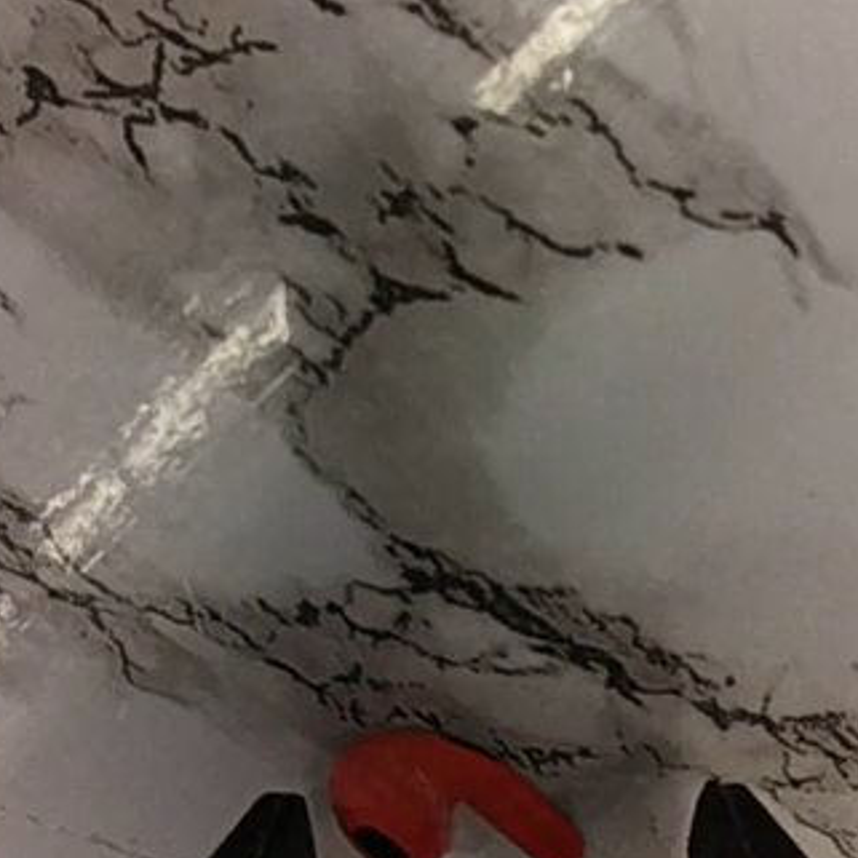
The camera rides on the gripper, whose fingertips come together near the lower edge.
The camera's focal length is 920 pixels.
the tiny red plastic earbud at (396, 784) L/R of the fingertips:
left
